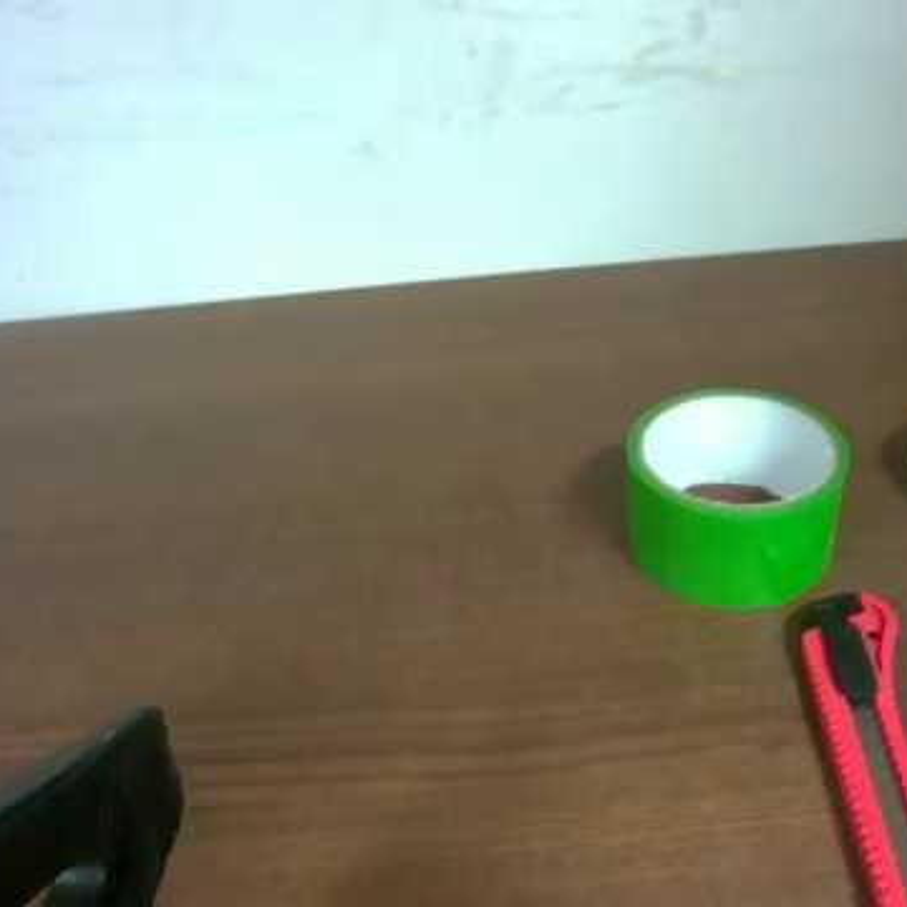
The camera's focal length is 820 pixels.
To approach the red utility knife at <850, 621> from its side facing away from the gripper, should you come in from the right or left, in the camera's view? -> right
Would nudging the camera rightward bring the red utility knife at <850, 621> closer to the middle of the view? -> yes
